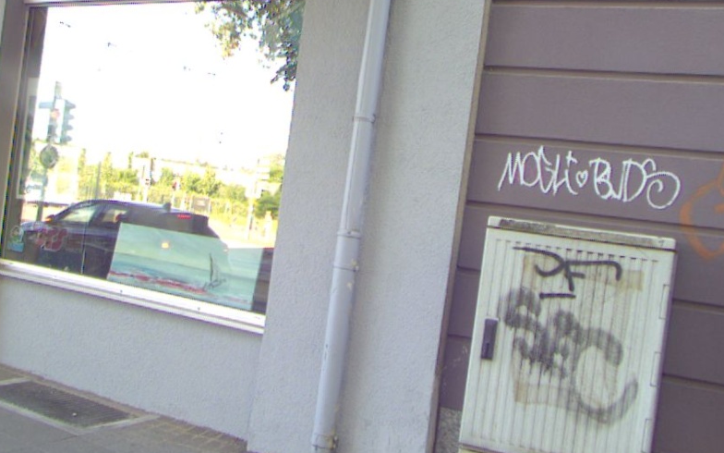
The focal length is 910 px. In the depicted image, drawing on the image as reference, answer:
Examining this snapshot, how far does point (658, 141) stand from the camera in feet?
13.6

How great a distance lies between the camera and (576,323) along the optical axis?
390 centimetres

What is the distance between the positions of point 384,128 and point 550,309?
1249 millimetres

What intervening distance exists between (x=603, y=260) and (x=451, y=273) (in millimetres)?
748

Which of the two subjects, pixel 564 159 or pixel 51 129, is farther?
pixel 51 129

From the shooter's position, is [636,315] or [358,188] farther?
[358,188]

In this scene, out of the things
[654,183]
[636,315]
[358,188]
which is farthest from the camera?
[358,188]

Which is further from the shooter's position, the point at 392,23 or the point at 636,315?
the point at 392,23

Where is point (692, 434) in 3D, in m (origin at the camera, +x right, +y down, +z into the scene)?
(1.38, 0.84, 4.03)

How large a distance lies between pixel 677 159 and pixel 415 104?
121cm

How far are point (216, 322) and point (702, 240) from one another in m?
2.61

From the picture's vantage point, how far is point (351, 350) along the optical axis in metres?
4.61

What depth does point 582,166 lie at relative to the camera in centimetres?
428

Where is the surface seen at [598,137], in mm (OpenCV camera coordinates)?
(1050, -385, 4234)

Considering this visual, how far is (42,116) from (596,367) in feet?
13.7

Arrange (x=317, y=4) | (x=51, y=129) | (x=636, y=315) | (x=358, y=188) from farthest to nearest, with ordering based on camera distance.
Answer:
(x=51, y=129), (x=317, y=4), (x=358, y=188), (x=636, y=315)

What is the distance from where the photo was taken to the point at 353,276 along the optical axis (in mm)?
4533

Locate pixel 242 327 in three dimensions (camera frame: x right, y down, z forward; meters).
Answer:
(-0.68, 0.55, 5.12)

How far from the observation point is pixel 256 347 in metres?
5.12

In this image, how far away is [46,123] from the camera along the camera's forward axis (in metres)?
6.17

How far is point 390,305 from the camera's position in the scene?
4.52m

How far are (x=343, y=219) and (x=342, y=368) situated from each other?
0.71 meters

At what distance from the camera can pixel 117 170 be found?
980cm
